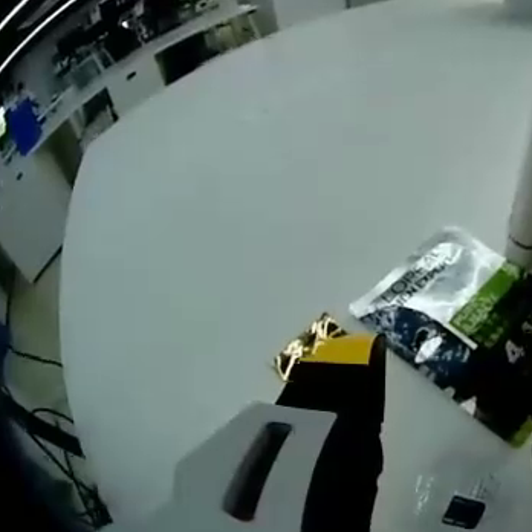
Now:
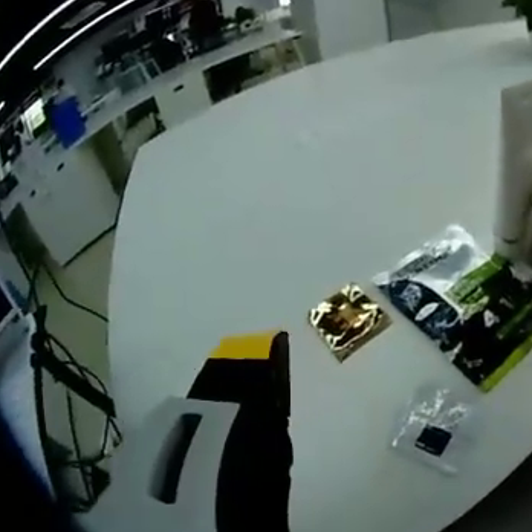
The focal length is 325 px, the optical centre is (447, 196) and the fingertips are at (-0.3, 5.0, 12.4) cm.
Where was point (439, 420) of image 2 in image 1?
[467, 489]
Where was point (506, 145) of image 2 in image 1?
out of view
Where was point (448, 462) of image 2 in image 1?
out of view
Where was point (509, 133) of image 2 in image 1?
out of view
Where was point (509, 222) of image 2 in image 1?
[531, 223]
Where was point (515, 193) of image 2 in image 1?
out of view
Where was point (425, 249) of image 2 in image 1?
[416, 261]
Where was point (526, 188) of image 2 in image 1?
out of view
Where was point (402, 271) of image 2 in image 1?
[389, 293]
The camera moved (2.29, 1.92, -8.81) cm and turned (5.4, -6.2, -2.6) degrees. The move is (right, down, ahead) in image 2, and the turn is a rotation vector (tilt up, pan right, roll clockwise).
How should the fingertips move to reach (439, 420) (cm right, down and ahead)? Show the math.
Match in image 1: (467, 489)
Lens distortion: too large to triangulate
Depth by eye ~ 20.7 cm
Right of the camera ~ -0.6 cm
Down from the camera ~ 17.3 cm
From the fingertips = (right, down, depth) - fingertips = (-0.6, 17.3, 20.7) - (-0.3, 5.0, 12.4) = (-0.3, 12.3, 8.3) cm
Between the fingers? no
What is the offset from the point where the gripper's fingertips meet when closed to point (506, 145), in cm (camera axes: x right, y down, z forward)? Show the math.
Match in image 1: out of view, so can't triangulate
Depth by eye ~ 24.4 cm
Right of the camera ~ 4.6 cm
Down from the camera ~ -3.9 cm
From the fingertips = (right, down, depth) - fingertips = (4.6, -3.9, 24.4) - (-0.3, 5.0, 12.4) = (4.9, -8.9, 12.0) cm
Between the fingers? no
